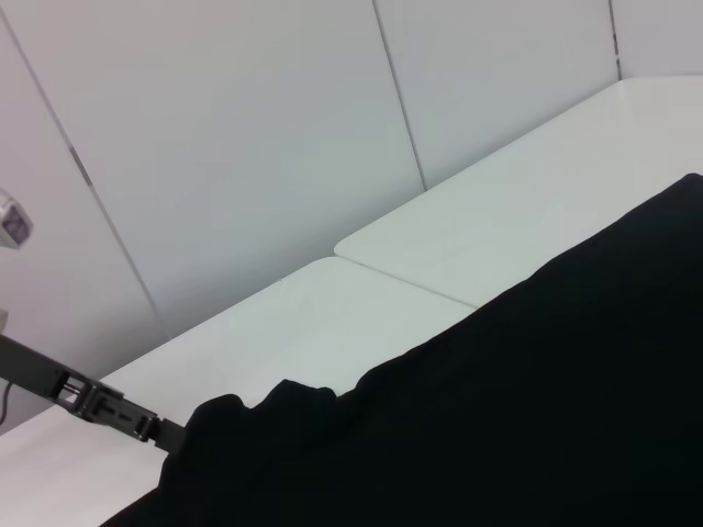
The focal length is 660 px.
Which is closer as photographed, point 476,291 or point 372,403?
point 372,403

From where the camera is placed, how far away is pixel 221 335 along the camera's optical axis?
0.712 metres

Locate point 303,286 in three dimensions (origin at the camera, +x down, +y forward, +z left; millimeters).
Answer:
(23, 756, 61)

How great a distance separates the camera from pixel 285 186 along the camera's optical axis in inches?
32.02

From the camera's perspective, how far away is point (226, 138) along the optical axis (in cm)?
76.4

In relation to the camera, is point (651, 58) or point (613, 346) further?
point (651, 58)

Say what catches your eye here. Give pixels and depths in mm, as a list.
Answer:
- table (331, 318): 665 mm
- shirt (494, 417): 459 mm

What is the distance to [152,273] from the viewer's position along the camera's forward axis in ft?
2.527

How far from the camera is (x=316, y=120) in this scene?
0.807 meters

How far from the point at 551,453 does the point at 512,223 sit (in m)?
0.354

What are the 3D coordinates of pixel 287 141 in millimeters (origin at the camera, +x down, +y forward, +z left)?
(-149, 797, 84)

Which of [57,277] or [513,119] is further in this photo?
[513,119]

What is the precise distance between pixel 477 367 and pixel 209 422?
218 mm

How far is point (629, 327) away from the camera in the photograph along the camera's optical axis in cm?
49.8

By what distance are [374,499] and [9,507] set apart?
1.083ft

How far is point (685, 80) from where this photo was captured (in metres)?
0.925

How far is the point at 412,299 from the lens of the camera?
2.128ft

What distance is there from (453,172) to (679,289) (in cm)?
44.7
